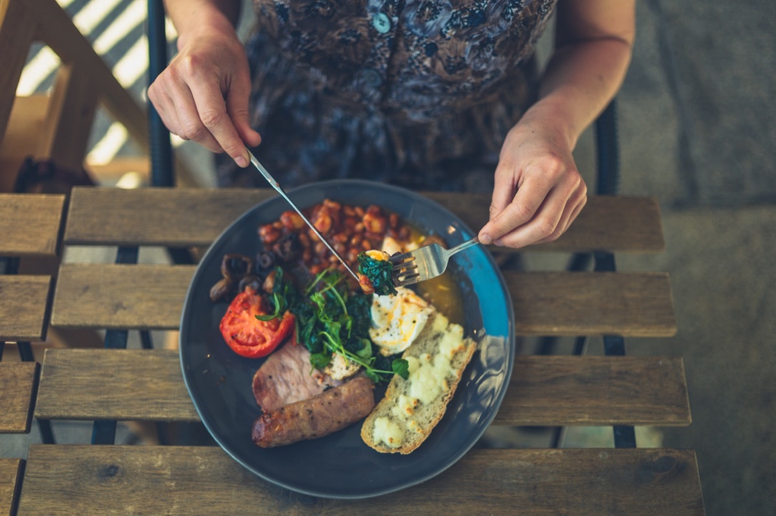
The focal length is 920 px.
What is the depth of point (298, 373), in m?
0.782
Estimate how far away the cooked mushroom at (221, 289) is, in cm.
79.6
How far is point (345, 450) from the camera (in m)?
0.773
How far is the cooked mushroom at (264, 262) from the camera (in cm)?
81.1
